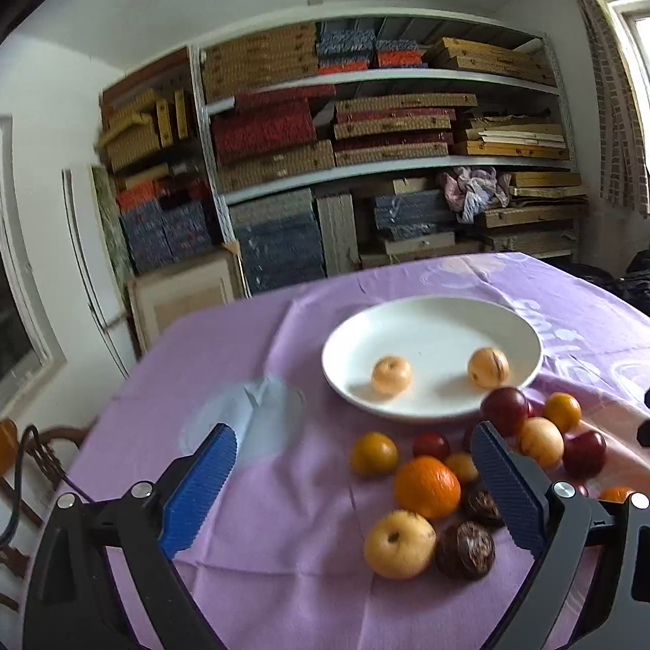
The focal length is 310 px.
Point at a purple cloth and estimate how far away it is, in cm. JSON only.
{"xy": [276, 572], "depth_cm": 17.0}
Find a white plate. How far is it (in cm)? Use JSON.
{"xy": [437, 332], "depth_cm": 41.5}
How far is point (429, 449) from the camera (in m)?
0.228
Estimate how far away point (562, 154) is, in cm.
115.3
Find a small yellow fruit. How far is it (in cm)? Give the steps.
Location: (373, 454)
Edges: (349, 456), (397, 449)
Size in pixels = sqrt((397 - 349)^2 + (456 - 449)^2) = 49 px
Physical size: about 3.8 cm
Depth = focal length * physical size / size in pixels = 310 * 3.8 / 49 = 24.0 cm
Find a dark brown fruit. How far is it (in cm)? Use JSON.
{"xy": [465, 547], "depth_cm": 14.3}
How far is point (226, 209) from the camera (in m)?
1.249
